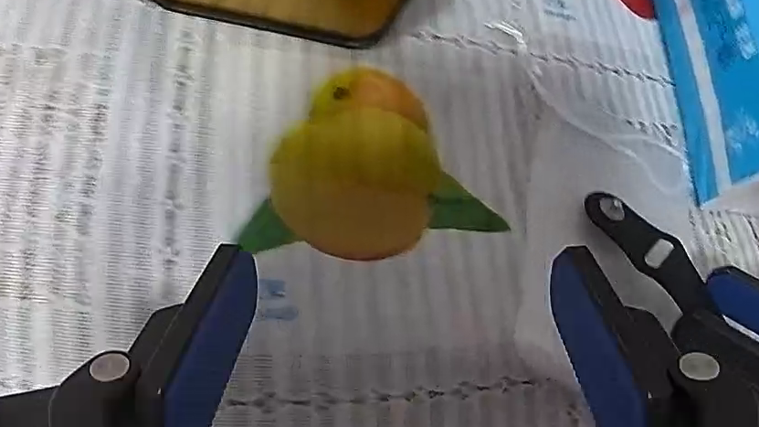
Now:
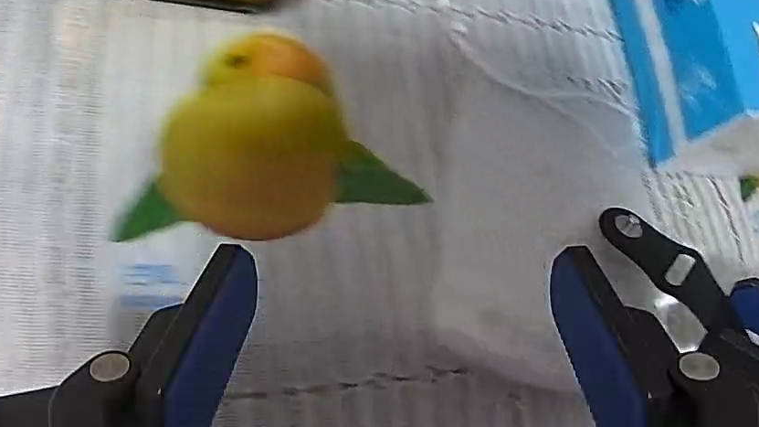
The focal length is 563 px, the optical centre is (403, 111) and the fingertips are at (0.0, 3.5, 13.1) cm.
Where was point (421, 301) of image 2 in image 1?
[501, 319]
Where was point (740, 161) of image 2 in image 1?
out of view
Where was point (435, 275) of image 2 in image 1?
[513, 296]
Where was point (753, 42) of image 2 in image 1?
out of view
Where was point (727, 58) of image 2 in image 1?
out of view
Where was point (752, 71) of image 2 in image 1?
out of view
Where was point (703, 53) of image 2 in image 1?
[751, 105]
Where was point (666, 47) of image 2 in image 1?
[716, 96]
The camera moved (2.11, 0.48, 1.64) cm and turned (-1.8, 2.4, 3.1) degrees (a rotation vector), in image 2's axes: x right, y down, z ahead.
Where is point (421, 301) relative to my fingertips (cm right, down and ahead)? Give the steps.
Same point in image 1: (501, 319)
Lens distortion: too large to triangulate
Depth ≈ 14.9 cm
Right of the camera ≈ 0.5 cm
Down from the camera ≈ 5.2 cm
Offset = (right, down, depth) - fingertips = (0.5, 5.2, 14.9) - (0.0, 3.5, 13.1) = (0.5, 1.7, 1.8) cm
Between the fingers? no
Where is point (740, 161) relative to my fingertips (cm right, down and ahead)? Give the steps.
Same point in image 1: out of view, so can't triangulate
Depth ≈ 20.5 cm
Right of the camera ≈ 14.1 cm
Down from the camera ≈ 2.1 cm
Offset = (right, down, depth) - fingertips = (14.1, 2.1, 20.5) - (0.0, 3.5, 13.1) = (14.1, -1.4, 7.4) cm
Between the fingers? no
